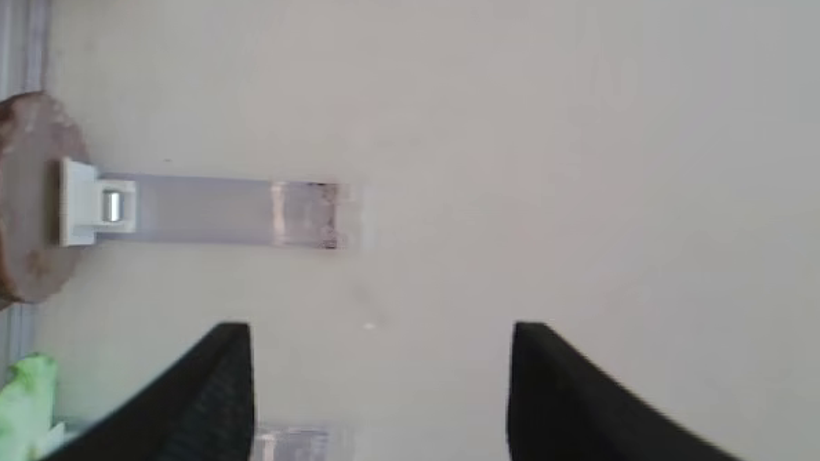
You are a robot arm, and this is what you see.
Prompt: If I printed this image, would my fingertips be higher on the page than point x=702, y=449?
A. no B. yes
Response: B. yes

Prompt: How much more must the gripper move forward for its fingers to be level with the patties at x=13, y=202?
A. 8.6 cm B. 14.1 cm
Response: B. 14.1 cm

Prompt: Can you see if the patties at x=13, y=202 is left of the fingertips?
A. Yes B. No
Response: A. Yes

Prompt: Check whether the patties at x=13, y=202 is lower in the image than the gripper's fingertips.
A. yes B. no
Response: B. no

